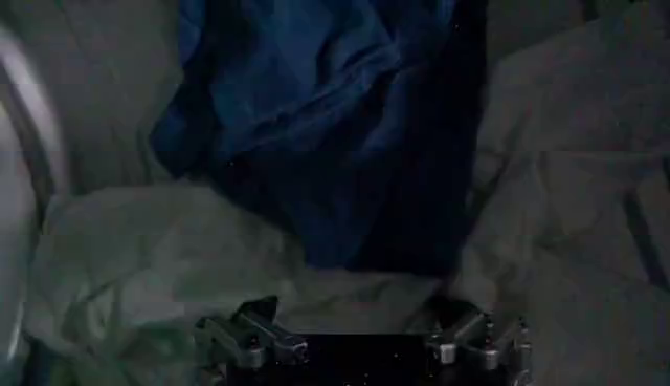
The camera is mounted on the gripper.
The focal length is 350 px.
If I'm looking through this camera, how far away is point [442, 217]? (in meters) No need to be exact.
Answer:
The camera is 0.18 meters from point [442, 217].
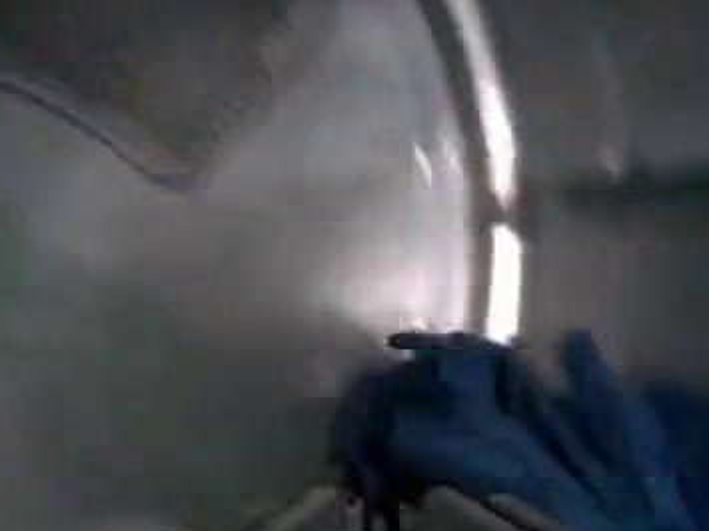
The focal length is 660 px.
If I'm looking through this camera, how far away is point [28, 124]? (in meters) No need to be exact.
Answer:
The camera is 0.20 meters from point [28, 124].
